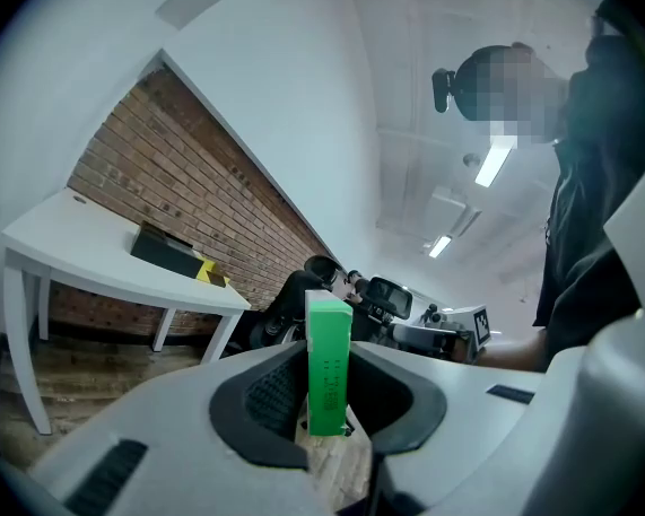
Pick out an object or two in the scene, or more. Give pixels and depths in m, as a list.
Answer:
- bandage box [329,351]: 0.087 m

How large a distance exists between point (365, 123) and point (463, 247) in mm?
3484

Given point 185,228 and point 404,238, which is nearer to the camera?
point 185,228

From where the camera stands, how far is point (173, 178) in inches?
26.39

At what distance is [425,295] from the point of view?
4266 millimetres

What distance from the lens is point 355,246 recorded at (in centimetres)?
318.5

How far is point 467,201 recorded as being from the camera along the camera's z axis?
6.307 ft

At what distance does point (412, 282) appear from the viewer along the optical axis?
176.09 inches

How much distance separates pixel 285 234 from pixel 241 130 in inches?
39.18

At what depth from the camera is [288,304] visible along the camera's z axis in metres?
0.992

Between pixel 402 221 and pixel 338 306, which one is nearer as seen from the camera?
pixel 338 306

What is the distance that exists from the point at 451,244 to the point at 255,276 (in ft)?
13.829

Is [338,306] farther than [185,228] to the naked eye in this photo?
No

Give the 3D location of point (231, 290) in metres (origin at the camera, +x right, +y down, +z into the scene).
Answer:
(-0.413, 0.149, 0.714)

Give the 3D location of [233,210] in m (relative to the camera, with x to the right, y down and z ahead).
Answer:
(-0.606, -0.323, 1.065)

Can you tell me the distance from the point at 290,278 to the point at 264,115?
0.959 m

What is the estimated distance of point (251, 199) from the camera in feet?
3.759

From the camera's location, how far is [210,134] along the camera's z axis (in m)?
0.721
